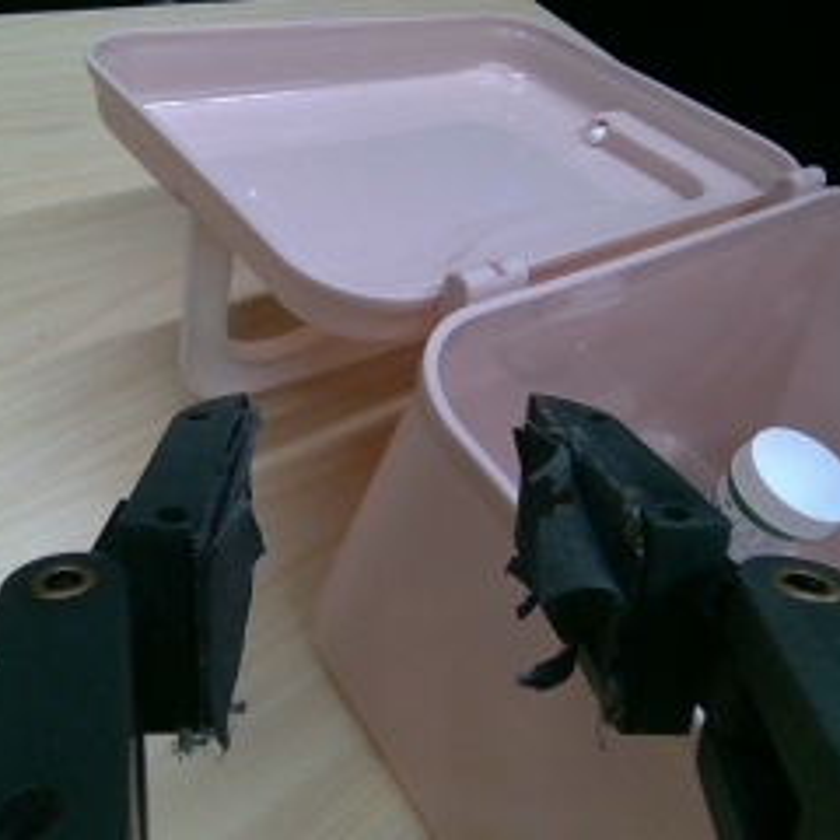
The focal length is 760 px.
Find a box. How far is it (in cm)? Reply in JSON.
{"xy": [726, 299], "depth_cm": 25.5}
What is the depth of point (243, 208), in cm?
18.5
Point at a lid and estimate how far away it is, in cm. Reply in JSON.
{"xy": [393, 152], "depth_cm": 27.9}
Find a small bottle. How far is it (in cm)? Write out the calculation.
Position in the image: (785, 498)
Opposite edges: (746, 441), (805, 540)
Span in the image = √((805 − 746)² + (540 − 441)²) = 115 px
Real span ≈ 3.8 cm
Depth = focal length × real span / span in the image = 760 × 3.8 / 115 = 25.1 cm
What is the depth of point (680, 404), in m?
0.31
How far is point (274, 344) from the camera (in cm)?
27.4
